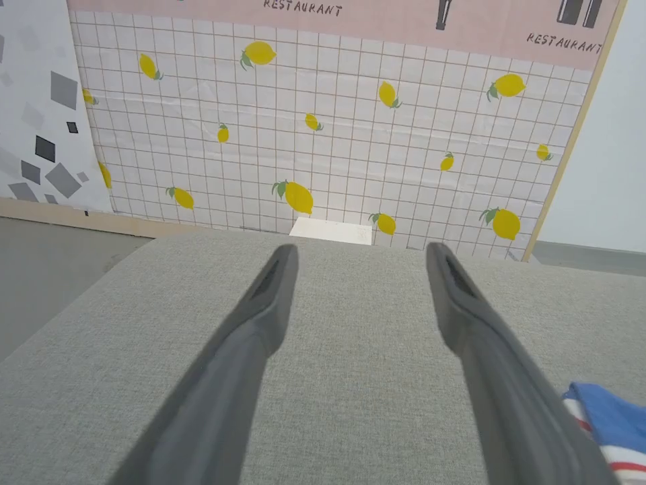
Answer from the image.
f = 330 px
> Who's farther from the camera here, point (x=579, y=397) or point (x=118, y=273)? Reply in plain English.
Farther: point (x=118, y=273)
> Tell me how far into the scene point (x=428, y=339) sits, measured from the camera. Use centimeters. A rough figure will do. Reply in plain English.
Depth: 28cm.
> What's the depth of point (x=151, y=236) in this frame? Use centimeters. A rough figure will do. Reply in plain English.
It's roughly 100cm from the lens.
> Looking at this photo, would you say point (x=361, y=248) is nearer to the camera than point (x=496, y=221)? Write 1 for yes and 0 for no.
1
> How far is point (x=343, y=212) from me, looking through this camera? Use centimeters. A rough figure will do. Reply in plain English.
I'd say 88cm.
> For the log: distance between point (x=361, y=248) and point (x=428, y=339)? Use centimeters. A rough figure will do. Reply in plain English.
Somewhere around 16cm.
